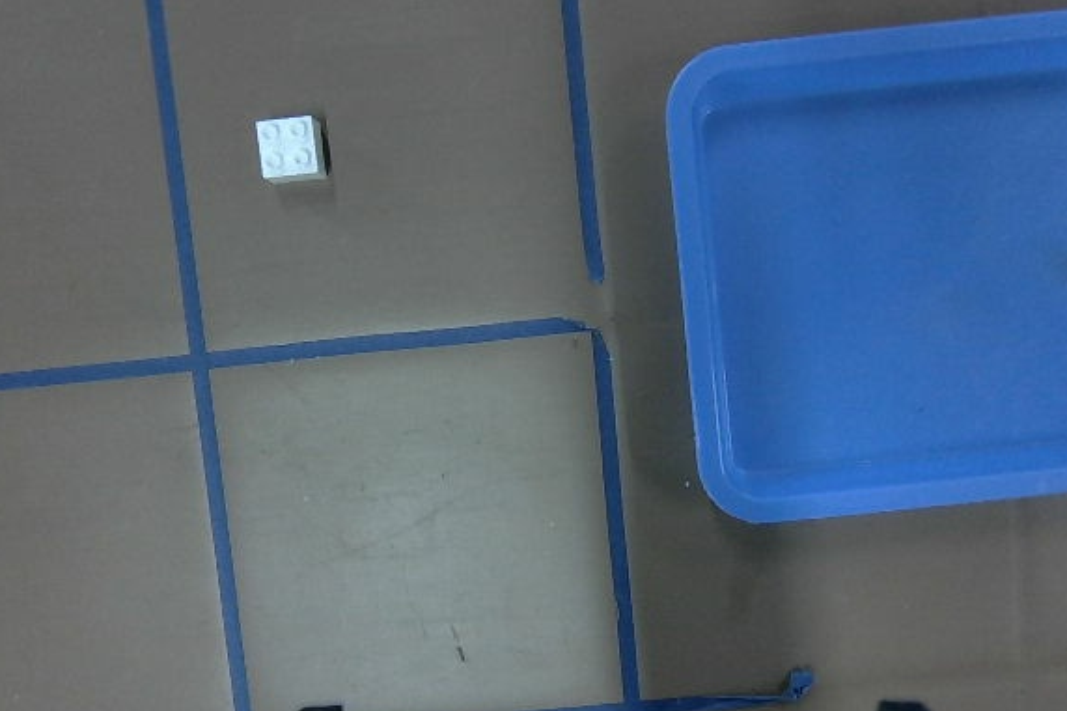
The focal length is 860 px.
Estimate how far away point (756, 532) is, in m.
0.53
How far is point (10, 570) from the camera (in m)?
0.54
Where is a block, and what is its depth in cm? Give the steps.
Position in the image: (291, 139)
Edges: (287, 119), (294, 180)
Size in the image = sqrt((294 - 287)**2 + (180 - 119)**2) = 61 px
Actual size ~ 3.4 cm
Distance from the camera = focal length * actual size / size in the image = 860 * 3.4 / 61 = 47.9 cm
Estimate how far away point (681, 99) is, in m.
0.48
